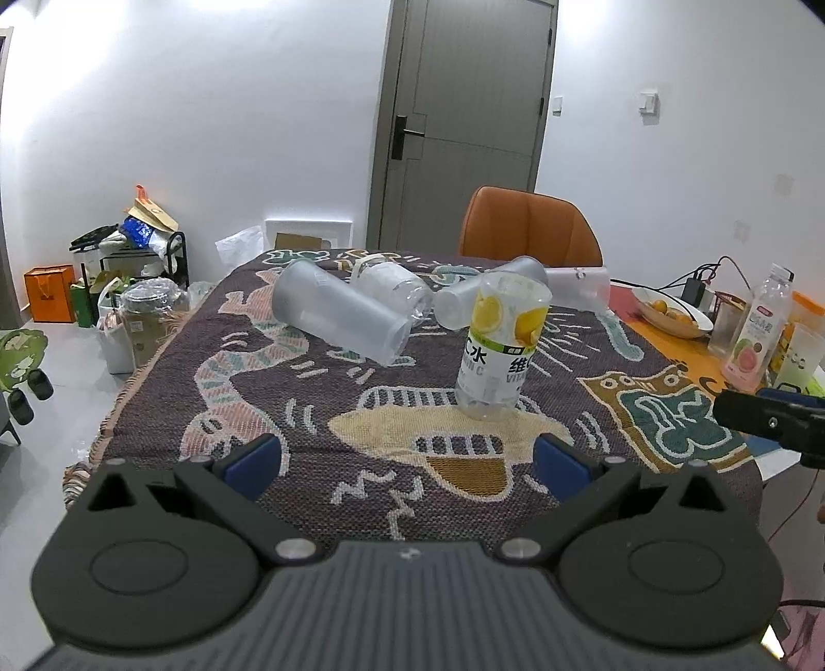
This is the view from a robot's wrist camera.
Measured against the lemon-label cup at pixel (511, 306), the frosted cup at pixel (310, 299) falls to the left in the image.
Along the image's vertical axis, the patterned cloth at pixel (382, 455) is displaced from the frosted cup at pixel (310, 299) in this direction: down.
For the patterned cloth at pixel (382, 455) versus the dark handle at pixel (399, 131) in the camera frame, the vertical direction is down.
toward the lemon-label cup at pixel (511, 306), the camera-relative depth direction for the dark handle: closer
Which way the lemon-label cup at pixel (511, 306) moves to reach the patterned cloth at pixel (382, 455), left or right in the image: left.
